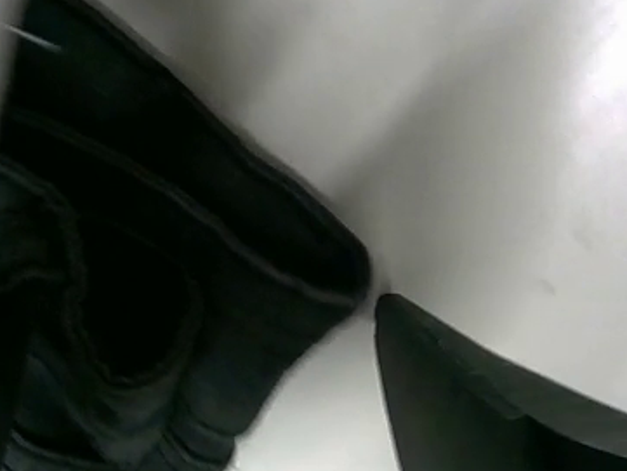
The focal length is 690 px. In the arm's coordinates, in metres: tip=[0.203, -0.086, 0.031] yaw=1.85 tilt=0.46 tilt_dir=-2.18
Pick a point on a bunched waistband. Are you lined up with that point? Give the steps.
Bunched waistband: pixel (134, 324)
Going straight down, the gripper lands at: (220, 276)
Gap right in the picture: about -0.021 m
Gap up in the picture: about -0.014 m
Picture right, in the arm's axes = (cos(yaw), sin(yaw)) = (cos(1.85), sin(1.85)) = (-0.276, 0.961)
Picture up, in the arm's axes = (-sin(yaw), cos(yaw)) = (-0.961, -0.276)
Move = gap right * picture right + gap up * picture up = -0.021 * (-0.276, 0.961) + (-0.014) * (-0.961, -0.276) = (0.019, -0.016) m
Target = tip + move = (0.203, -0.086) + (0.019, -0.016) = (0.222, -0.102) m
Distance to move = sqrt(0.019^2 + (-0.016)^2) = 0.025 m
Lined up (within 0.02 m)? 0.025 >= 0.02, so no
